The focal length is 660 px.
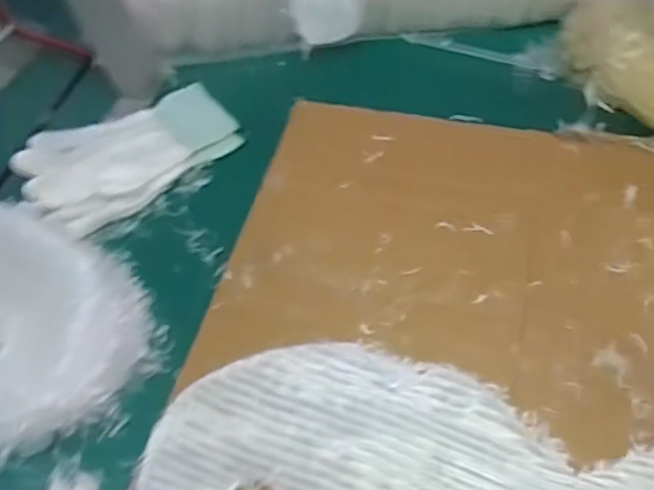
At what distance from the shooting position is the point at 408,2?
0.56 metres

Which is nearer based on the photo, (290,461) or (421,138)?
(290,461)

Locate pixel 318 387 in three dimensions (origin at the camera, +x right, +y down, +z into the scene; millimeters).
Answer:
(-4, 87, 413)

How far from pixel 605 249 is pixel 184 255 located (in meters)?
0.30

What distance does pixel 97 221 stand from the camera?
1.645 ft

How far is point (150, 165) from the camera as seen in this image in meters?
0.52

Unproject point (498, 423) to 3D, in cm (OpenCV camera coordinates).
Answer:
(10.1, 10.4, 38.1)

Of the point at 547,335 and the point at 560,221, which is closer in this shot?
the point at 547,335

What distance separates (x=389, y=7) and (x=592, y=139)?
20.6cm

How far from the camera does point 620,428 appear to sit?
0.37 meters

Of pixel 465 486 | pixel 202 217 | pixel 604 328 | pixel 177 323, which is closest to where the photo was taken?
pixel 465 486

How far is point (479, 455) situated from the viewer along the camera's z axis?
37.5 cm

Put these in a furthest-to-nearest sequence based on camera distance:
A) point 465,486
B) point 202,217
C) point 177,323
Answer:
point 202,217 → point 177,323 → point 465,486

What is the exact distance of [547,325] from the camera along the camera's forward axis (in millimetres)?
421

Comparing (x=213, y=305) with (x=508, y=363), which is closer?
(x=508, y=363)

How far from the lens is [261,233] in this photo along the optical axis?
1.607ft

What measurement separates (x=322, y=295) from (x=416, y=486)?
14.0cm

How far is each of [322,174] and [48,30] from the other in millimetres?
329

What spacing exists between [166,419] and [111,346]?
0.06m

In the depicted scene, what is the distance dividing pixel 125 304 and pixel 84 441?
8.7 cm

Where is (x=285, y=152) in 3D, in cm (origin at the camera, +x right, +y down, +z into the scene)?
(-3.2, -7.5, 53.3)

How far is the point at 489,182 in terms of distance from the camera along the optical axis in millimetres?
485

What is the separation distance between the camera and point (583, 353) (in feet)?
1.33
